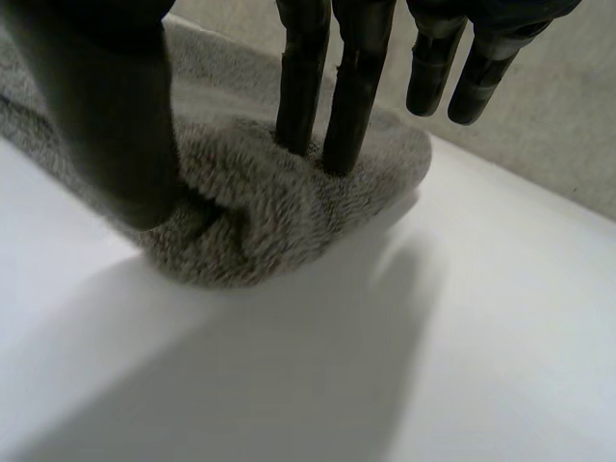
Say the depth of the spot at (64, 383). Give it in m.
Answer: ~0.146 metres.
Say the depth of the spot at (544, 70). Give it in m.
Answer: ~0.551 metres.
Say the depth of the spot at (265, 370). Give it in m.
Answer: ~0.175 metres.
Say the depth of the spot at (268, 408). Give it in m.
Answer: ~0.162 metres.
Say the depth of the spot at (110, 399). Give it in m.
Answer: ~0.146 metres.
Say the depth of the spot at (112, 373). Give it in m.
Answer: ~0.153 metres.
